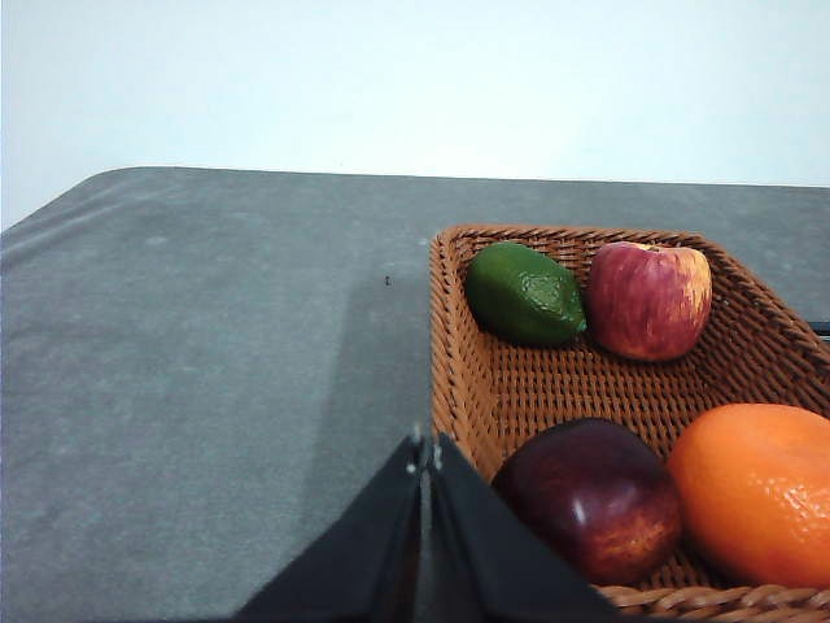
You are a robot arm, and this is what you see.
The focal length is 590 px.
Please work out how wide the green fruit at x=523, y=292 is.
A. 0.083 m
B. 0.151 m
A
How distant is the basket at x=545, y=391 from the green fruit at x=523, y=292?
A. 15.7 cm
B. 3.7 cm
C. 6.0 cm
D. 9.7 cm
C
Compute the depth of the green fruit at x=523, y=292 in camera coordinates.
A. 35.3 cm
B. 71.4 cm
A
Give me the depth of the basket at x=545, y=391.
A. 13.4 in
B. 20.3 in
A
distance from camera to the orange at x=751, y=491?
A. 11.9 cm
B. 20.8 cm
B
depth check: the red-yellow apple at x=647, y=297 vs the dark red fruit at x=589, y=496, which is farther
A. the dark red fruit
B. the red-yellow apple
B
